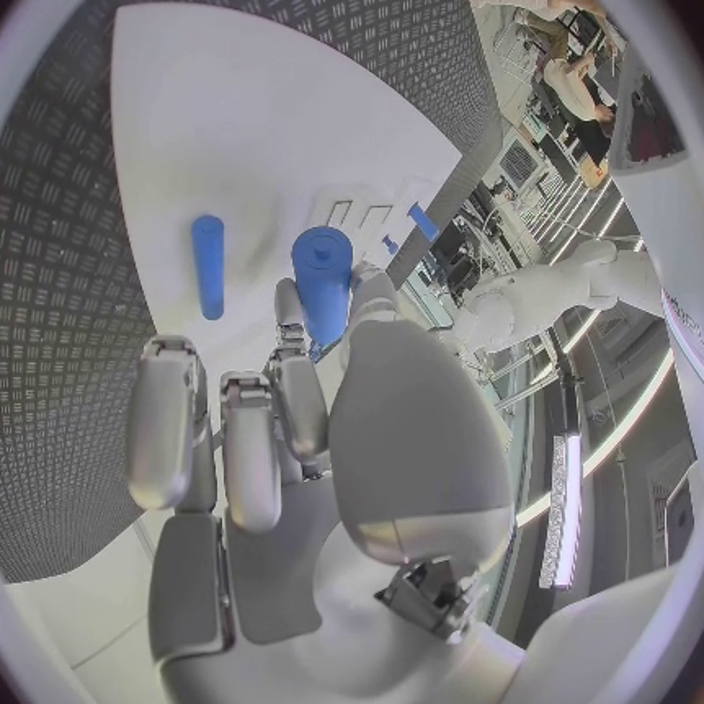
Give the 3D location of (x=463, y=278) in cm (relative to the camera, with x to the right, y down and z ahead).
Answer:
(92.9, -48.3, 166.0)

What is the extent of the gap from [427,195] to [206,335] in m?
0.307

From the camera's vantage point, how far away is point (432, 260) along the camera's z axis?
170.4 centimetres

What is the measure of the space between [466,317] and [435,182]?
0.190 meters

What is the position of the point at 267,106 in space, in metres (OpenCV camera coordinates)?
(-0.034, -0.081, 0.064)

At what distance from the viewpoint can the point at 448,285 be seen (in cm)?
171.2

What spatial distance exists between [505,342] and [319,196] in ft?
1.219

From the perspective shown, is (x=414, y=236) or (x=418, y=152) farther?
(x=414, y=236)

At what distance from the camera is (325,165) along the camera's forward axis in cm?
11.4

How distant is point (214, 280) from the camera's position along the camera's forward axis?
0.092 m

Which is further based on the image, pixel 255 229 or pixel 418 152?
pixel 418 152

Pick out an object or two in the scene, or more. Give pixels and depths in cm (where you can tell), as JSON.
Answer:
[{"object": "board", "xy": [231, 103]}, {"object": "blue peg", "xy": [206, 262], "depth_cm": 8.3}]

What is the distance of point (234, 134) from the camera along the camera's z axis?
2.47 inches

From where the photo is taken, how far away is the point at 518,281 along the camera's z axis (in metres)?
0.331

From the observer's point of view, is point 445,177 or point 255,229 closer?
point 255,229

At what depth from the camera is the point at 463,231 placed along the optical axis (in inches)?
57.68

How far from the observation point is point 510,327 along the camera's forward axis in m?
0.324

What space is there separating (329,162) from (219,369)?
169 millimetres
